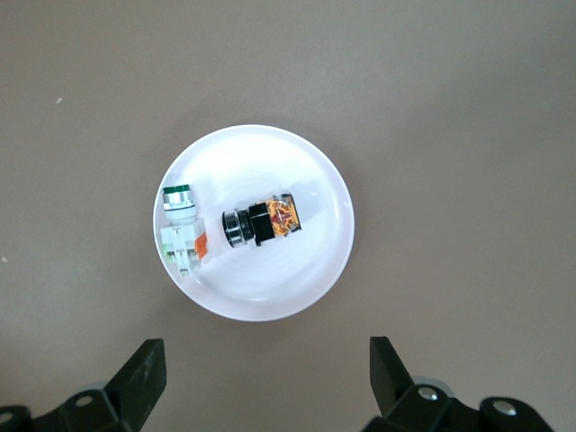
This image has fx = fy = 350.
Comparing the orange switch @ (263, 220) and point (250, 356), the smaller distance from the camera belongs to the orange switch @ (263, 220).
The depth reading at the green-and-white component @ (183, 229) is 0.30 m.
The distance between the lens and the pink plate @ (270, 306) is 0.35 m.
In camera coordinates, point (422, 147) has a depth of 0.33 m.
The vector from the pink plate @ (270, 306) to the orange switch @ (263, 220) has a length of 0.09 m.
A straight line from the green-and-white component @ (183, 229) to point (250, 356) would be 0.16 m long.
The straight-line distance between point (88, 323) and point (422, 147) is 0.38 m.
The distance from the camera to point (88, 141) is 0.32 m.
